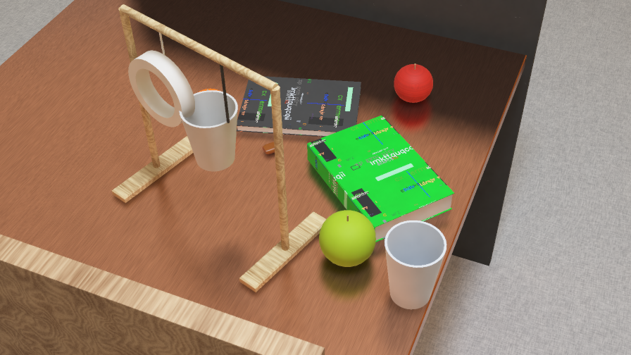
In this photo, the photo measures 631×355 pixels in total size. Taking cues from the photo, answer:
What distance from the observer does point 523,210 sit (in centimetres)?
208.1

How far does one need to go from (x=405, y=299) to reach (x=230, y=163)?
304 millimetres

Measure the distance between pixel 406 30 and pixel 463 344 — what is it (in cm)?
71.7

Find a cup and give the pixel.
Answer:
(215, 139)

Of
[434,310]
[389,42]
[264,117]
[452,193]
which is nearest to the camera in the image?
[452,193]

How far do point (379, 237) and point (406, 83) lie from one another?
0.308 m

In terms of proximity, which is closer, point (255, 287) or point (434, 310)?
point (255, 287)

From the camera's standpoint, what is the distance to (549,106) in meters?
2.374

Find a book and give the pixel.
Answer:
[301,106]

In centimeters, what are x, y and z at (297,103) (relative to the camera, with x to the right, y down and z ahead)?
(-3.0, -12.5, 137.4)

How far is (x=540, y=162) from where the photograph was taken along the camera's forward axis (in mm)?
2207

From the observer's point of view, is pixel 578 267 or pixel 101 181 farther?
pixel 578 267

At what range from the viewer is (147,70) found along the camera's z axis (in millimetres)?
1117

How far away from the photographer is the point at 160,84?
1.440 metres

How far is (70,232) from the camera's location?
119.5 centimetres

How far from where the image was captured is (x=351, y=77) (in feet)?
4.736

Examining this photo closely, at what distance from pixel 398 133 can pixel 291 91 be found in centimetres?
22.1

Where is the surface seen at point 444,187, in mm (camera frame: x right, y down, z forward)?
(190, 15, 1198)

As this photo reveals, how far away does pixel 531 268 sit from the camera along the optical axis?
194.8cm
